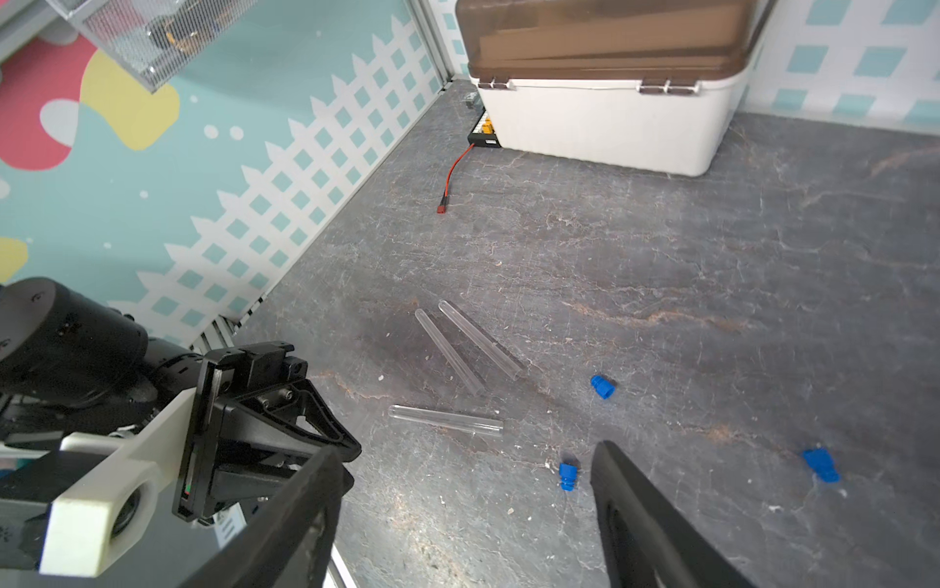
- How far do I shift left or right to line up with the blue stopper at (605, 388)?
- It's 142 millimetres right.
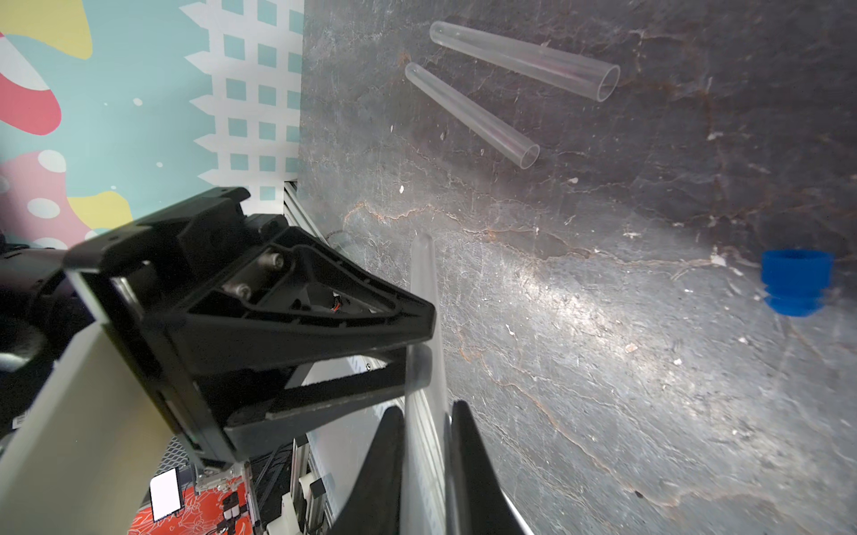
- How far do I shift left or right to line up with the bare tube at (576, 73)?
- It's 82 millimetres right.
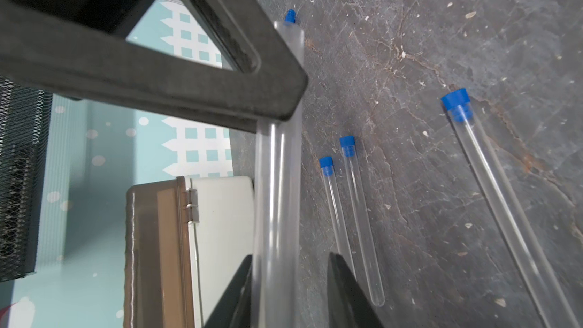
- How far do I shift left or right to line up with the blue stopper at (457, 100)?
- It's 120 millimetres right.
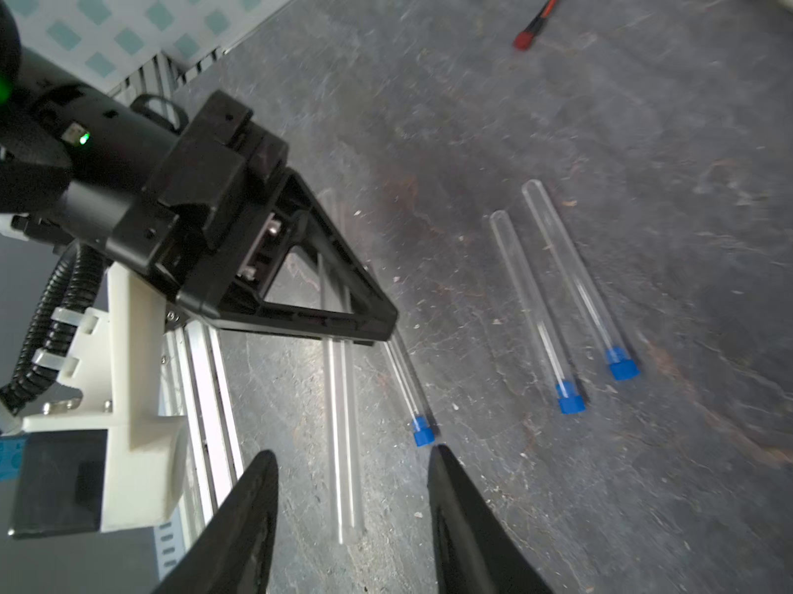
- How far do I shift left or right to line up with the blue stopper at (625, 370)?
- It's 199 millimetres right.
